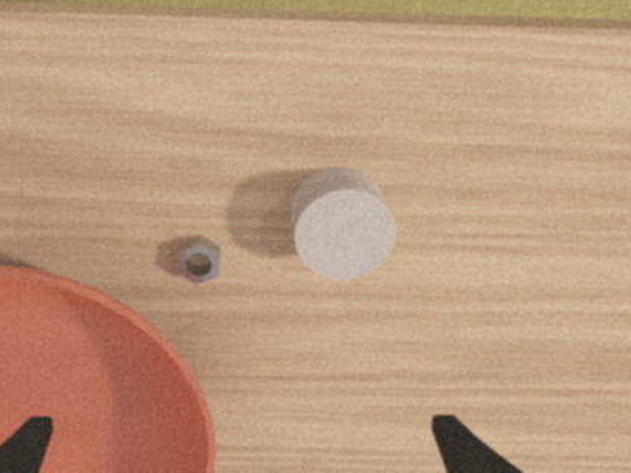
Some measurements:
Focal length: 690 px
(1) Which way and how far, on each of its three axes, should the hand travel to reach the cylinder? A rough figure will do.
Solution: Move 0.04 m to the right, 0.00 m up and 0.10 m forward.
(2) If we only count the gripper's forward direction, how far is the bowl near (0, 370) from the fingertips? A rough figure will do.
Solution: 0.12 m more.
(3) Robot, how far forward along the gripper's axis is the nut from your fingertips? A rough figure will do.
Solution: The nut: 0.12 m.
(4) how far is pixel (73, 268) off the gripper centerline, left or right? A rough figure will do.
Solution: Something like 0.07 m to the left.
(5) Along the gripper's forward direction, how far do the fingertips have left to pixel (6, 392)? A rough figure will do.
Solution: Pixel (6, 392) is 0.13 m ahead.
